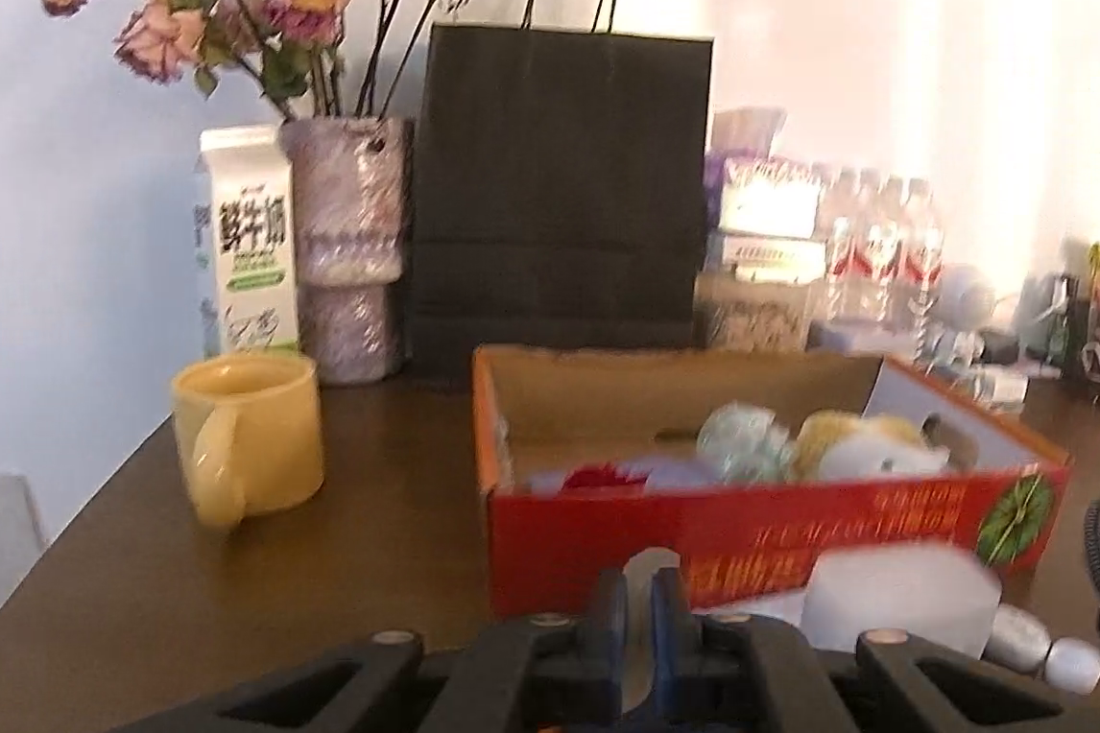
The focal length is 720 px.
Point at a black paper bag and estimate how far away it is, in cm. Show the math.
Location: (557, 183)
Opposite edges: (413, 200), (705, 210)
Size in pixels = sqrt((705 - 413)^2 + (210 - 200)^2) = 292 px
True size: about 26.1 cm
Distance = focal length * true size / size in pixels = 720 * 26.1 / 292 = 64.4 cm
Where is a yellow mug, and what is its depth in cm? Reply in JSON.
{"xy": [248, 413], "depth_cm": 36.6}
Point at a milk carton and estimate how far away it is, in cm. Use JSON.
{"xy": [242, 226], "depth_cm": 50.5}
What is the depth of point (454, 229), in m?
0.61
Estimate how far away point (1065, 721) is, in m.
0.07
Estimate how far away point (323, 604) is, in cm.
32.1
